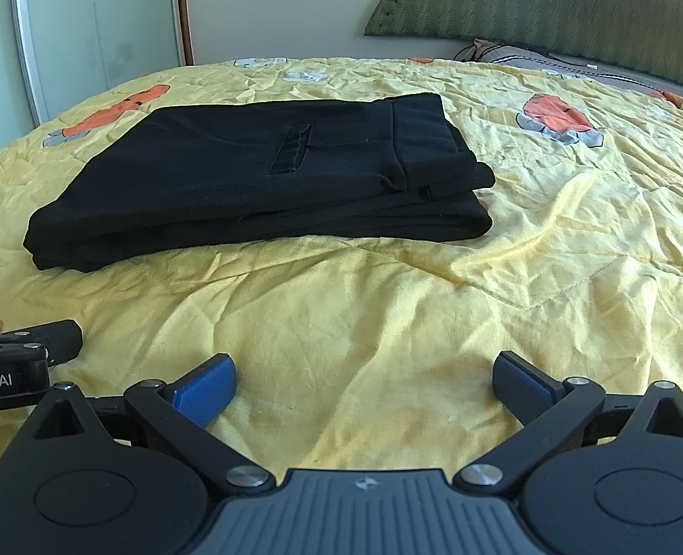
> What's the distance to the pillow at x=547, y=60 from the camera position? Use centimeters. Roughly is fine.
93 centimeters.
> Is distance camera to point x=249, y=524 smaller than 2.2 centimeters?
No.
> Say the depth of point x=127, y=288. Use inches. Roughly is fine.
7 inches.
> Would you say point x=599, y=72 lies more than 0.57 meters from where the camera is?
Yes.
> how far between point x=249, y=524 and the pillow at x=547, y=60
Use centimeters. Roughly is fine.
126 centimeters.
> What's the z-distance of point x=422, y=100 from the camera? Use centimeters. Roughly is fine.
29 centimeters.
